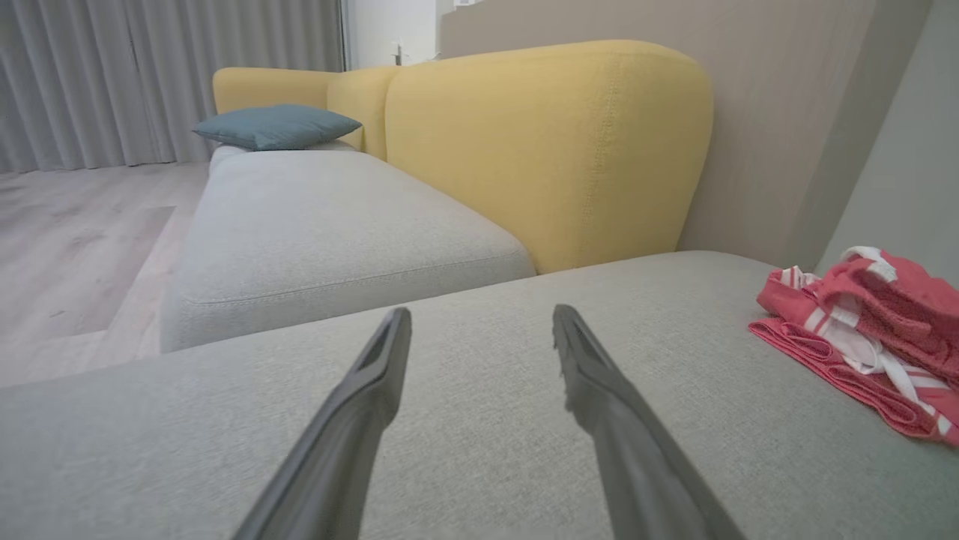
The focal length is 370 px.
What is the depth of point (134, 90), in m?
2.485
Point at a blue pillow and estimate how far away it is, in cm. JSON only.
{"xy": [288, 126], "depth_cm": 137.1}
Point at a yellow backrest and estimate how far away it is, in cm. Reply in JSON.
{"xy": [554, 133], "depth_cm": 62.3}
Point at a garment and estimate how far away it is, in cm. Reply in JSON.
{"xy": [787, 336], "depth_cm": 32.3}
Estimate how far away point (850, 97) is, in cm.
53.4
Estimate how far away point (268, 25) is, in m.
2.726
